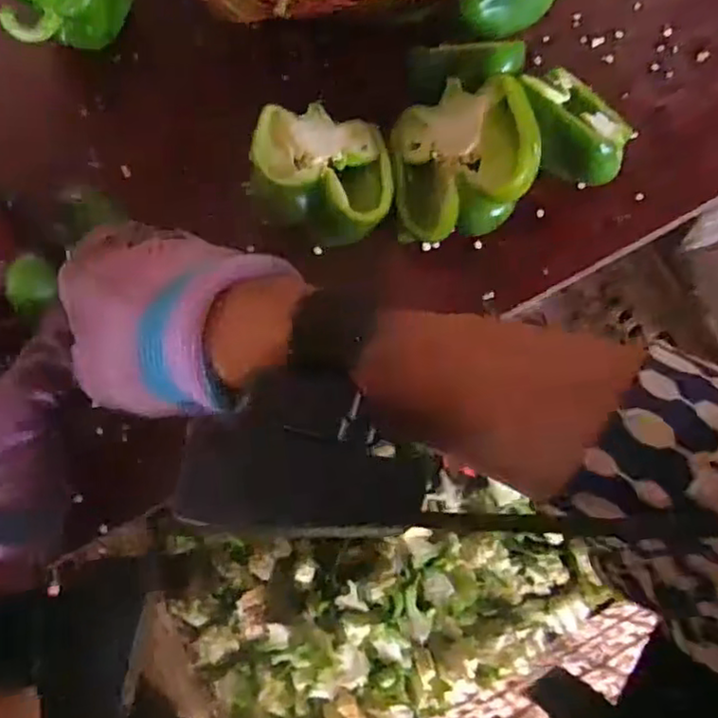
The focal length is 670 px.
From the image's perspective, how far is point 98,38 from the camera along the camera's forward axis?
1.393 ft

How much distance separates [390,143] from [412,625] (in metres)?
0.444

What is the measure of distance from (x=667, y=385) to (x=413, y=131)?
0.236 metres

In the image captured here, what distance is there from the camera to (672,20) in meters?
0.453

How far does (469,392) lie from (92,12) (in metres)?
0.365

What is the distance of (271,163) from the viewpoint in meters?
0.347

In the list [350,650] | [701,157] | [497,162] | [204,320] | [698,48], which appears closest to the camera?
[204,320]

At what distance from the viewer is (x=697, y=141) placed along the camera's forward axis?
0.405 m

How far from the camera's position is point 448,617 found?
0.642 metres

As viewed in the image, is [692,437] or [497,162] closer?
[692,437]

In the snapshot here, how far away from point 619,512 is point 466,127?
0.772 ft

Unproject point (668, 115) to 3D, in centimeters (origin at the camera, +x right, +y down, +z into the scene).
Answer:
(19.1, -15.2, 41.8)

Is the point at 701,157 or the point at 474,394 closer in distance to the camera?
the point at 474,394

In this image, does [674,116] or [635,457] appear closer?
[635,457]

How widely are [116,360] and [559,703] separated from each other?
0.366 metres

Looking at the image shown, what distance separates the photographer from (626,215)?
1.281ft

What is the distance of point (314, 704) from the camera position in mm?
640

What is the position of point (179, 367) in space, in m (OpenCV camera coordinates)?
(-0.059, 0.003, 0.216)

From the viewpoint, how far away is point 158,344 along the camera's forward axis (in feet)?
0.710

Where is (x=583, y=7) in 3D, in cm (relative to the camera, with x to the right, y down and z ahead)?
(15.5, -24.4, 46.1)

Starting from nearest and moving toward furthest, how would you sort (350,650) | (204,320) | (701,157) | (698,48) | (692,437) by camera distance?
1. (692,437)
2. (204,320)
3. (701,157)
4. (698,48)
5. (350,650)

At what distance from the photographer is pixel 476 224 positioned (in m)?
0.376

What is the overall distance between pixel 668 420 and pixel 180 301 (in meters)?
0.150
